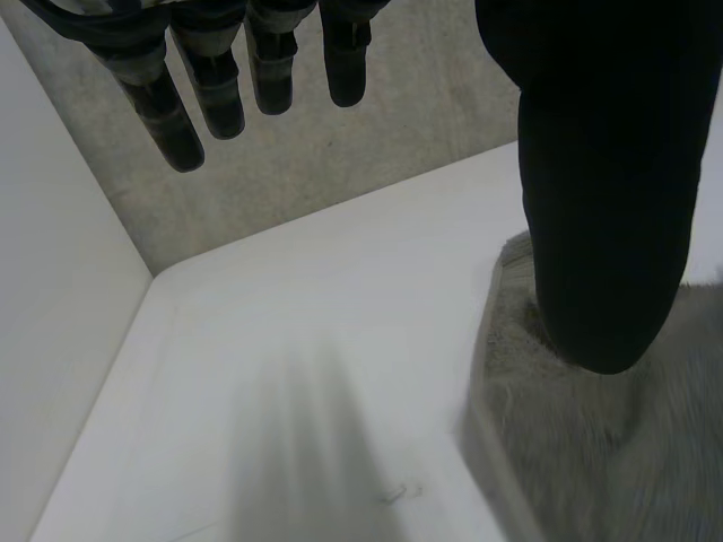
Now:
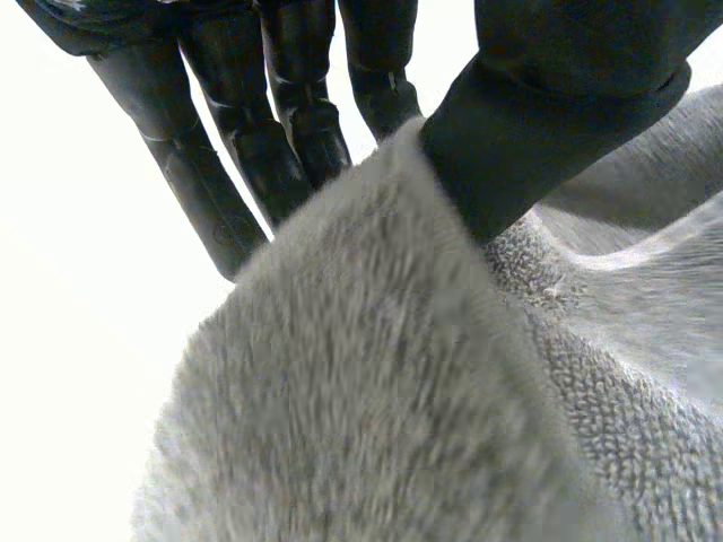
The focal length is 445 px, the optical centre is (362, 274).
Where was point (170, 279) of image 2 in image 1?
[421, 200]
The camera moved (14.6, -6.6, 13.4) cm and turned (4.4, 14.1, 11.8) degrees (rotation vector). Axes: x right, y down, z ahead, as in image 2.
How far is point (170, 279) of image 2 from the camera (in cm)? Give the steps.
In image 1: (421, 200)
Lens distortion: small
Without the rotation = (421, 200) rotated by (-4.4, -14.1, -11.8) degrees = (299, 235)
Parallax in x = 299 − 170 = 129 px
Pixels from centre = 299 − 362 = -63 px
Depth = (focal length × move right − pixels from centre × move ahead) / parallax = (445 × 14.6 − (-63) × 13.4) / 129 = (6497 − (-844.2)) / 129 = 7341.2 / 129 = 56.9 cm
